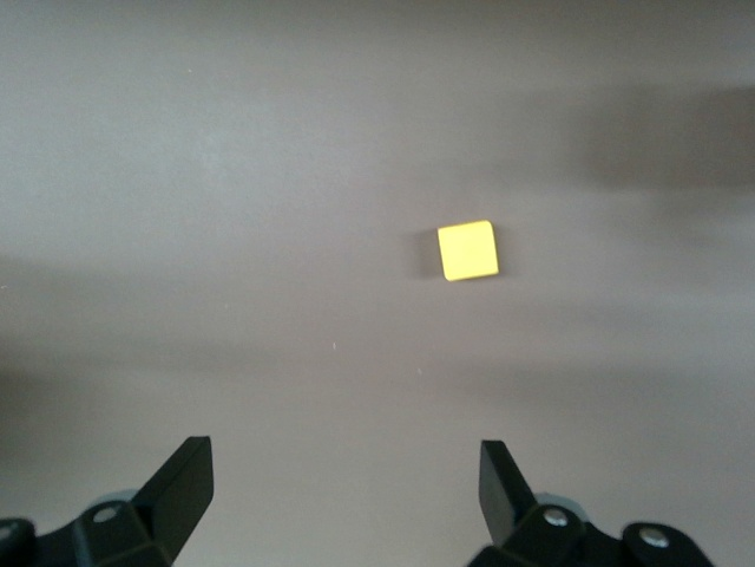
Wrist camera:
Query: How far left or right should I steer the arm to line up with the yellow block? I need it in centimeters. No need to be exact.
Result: 10 cm right.
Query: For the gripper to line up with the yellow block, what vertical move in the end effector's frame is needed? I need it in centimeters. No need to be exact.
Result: 7 cm up.
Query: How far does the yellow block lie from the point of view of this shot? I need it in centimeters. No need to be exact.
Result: 43 cm.
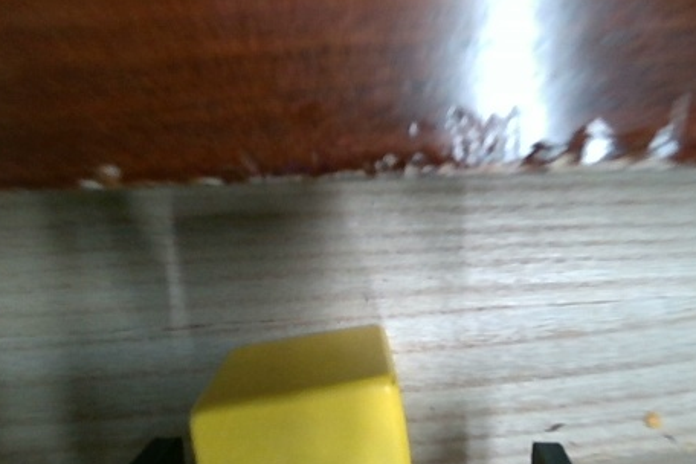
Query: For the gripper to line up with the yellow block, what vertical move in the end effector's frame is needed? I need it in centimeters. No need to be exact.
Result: 2 cm up.
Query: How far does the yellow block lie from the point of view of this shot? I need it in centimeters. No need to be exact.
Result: 14 cm.
